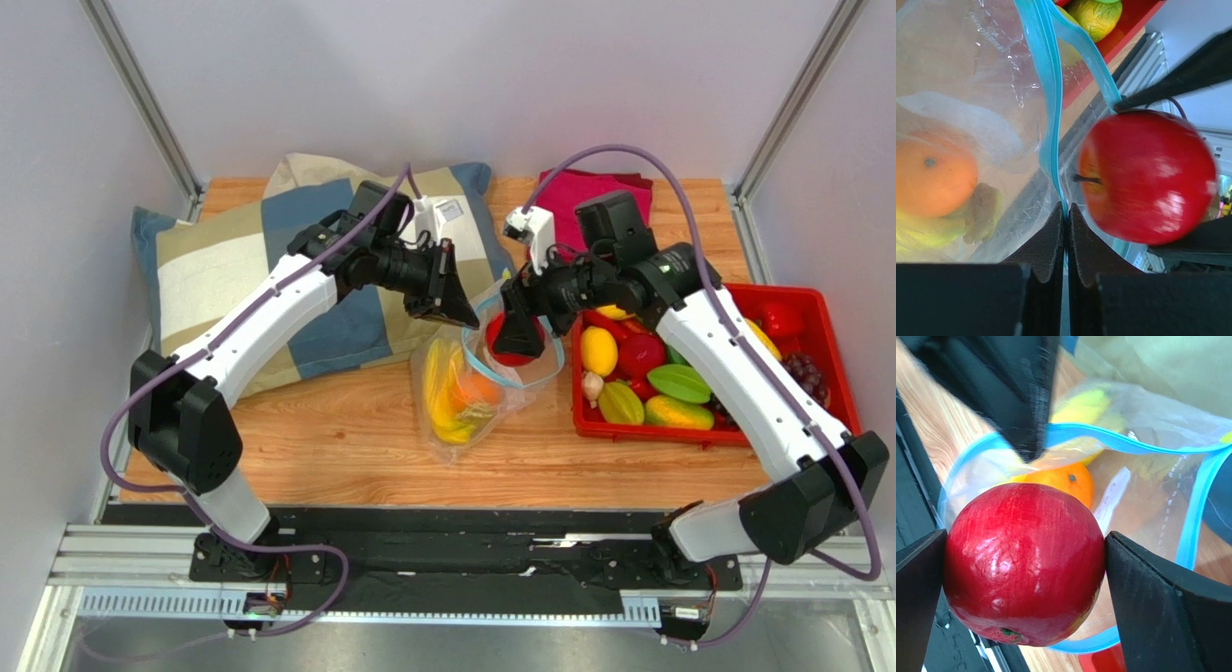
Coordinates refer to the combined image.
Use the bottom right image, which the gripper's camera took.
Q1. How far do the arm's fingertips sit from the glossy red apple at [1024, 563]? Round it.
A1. 0.04 m

